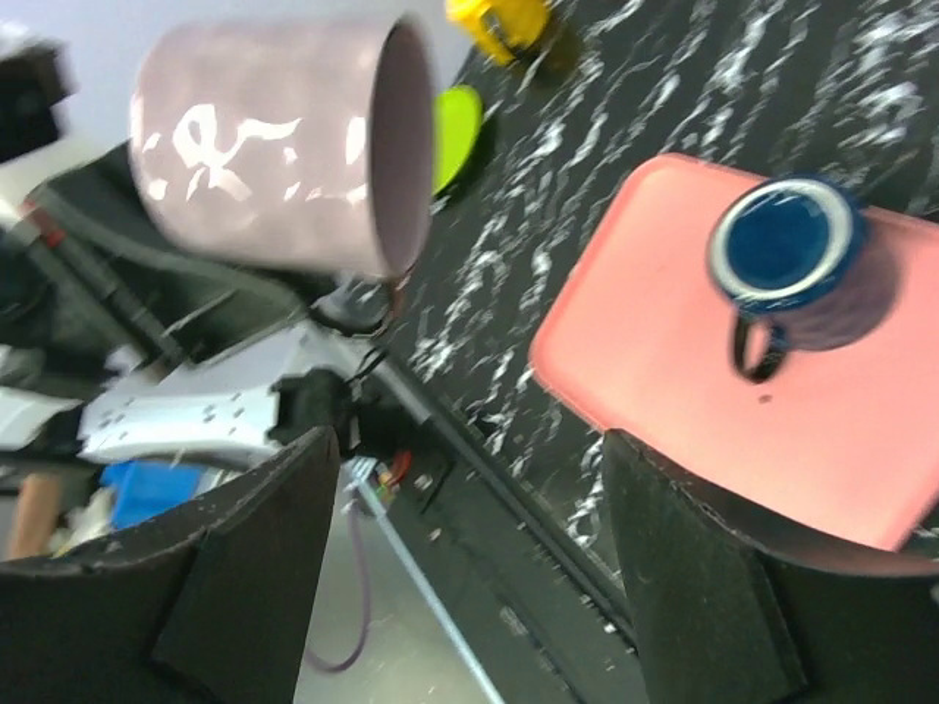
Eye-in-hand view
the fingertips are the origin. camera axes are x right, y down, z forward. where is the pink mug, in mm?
(-58, -87, 27)
